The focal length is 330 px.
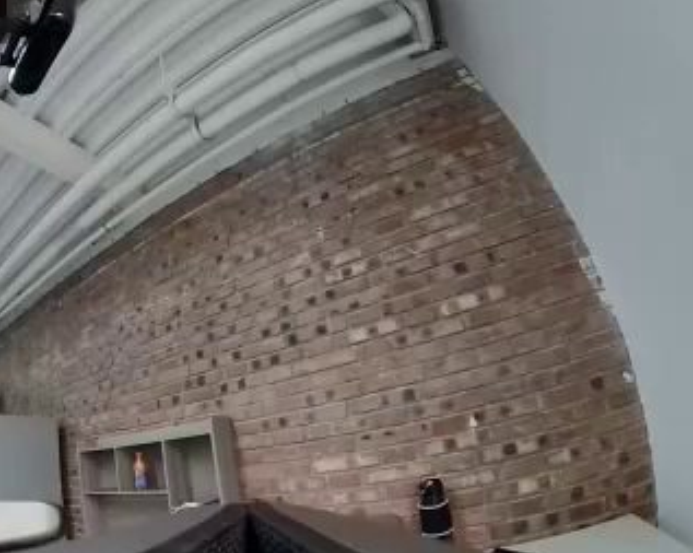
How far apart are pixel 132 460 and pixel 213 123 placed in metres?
1.55

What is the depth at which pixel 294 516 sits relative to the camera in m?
0.09

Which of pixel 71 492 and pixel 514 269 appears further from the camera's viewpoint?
pixel 71 492

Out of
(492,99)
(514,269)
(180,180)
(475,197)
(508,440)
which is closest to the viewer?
(508,440)

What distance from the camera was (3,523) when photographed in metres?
0.09

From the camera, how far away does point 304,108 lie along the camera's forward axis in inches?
60.61

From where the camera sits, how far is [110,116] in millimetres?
1452

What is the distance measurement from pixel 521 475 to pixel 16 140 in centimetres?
247.1

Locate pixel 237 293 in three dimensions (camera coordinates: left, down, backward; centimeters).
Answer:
(45.4, 6.6, -135.0)

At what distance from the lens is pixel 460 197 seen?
4.049 feet

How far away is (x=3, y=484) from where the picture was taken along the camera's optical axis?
2.850 feet

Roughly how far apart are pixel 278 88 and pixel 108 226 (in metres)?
1.20

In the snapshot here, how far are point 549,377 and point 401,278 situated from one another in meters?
0.56

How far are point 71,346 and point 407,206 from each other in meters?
2.08

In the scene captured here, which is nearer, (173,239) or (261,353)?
(261,353)

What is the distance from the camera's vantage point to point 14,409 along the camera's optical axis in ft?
5.35

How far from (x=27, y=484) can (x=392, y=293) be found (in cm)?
206.0

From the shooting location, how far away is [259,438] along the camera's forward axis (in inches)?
43.45

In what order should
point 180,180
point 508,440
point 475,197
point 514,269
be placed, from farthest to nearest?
point 180,180 > point 475,197 > point 514,269 > point 508,440

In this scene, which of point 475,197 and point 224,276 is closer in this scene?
point 475,197

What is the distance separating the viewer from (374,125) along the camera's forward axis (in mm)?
1455

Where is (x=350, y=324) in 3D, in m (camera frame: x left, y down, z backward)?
(-0.018, 0.166, -1.175)

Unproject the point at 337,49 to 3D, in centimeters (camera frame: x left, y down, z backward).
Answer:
(-0.8, -89.8, -125.4)
